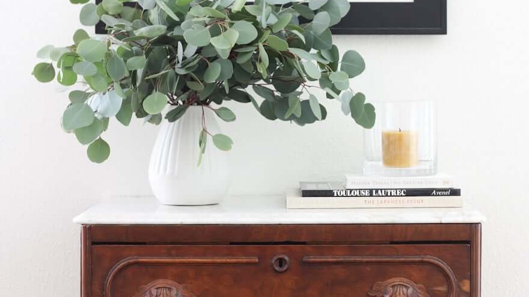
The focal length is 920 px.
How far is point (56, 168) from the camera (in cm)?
185.5
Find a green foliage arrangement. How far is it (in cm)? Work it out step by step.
Pixel: (200, 52)
Edges: (37, 55), (355, 52)
Span in pixels = sqrt((355 - 37)**2 + (55 - 52)**2) = 318 px
Real span ~ 54.2 cm
Depth = focal length * real span / span in pixels = 920 * 54.2 / 318 = 156.8 cm
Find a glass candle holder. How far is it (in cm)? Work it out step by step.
Pixel: (402, 140)
Edges: (382, 174), (424, 100)
Span in pixels = sqrt((424 - 382)**2 + (174 - 100)**2) = 85 px
Real span ~ 15.9 cm
Depth = focal length * real span / span in pixels = 920 * 15.9 / 85 = 172.1 cm
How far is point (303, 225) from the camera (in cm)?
153.9
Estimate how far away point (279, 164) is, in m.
1.872
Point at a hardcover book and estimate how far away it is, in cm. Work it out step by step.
Pixel: (369, 201)
Edges: (286, 201), (461, 201)
Span in pixels = 461 - 286 = 175 px
Real span ~ 30.7 cm
Depth = focal length * real span / span in pixels = 920 * 30.7 / 175 = 161.4 cm
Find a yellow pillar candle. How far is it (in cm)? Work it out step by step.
Pixel: (400, 148)
Edges: (394, 131), (406, 167)
Span in pixels = sqrt((406 - 394)**2 + (167 - 131)**2) = 38 px
Real span ~ 6.9 cm
Depth = focal length * real span / span in pixels = 920 * 6.9 / 38 = 167.1 cm
